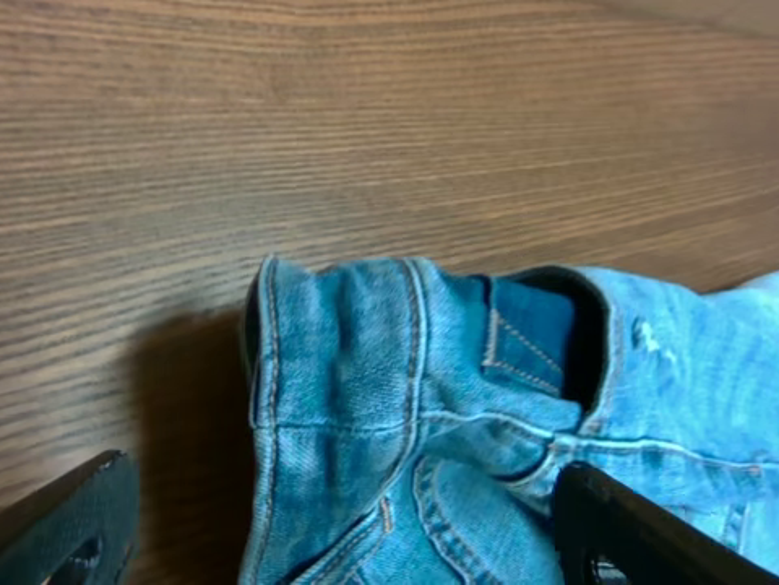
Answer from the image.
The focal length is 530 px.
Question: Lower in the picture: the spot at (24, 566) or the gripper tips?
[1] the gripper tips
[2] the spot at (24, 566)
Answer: [2] the spot at (24, 566)

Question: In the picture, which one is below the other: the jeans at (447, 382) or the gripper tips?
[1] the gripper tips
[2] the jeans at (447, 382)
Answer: [1] the gripper tips

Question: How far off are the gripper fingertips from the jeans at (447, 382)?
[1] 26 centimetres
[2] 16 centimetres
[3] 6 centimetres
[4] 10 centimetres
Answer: [3] 6 centimetres

